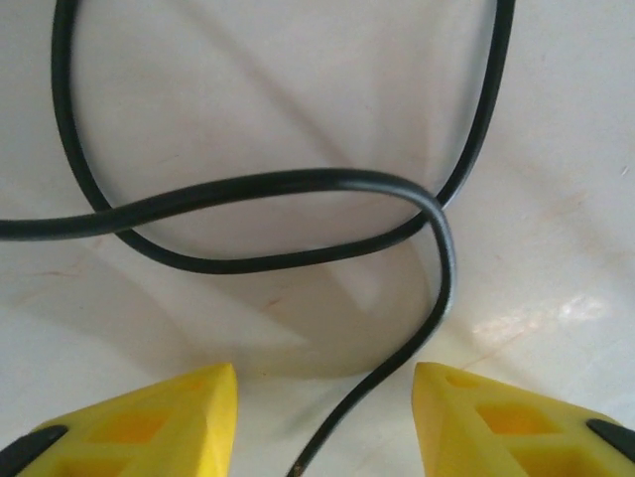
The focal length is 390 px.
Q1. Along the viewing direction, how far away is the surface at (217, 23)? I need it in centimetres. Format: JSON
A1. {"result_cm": 7.6}

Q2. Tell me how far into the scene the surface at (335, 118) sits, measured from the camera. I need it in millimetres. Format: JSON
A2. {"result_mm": 80}

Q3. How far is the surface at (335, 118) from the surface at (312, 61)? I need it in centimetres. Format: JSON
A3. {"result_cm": 1.2}

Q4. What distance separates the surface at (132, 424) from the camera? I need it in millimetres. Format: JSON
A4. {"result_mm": 72}

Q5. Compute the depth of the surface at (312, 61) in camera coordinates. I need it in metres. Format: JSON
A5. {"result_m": 0.078}

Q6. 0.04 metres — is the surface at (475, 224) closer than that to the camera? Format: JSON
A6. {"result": false}

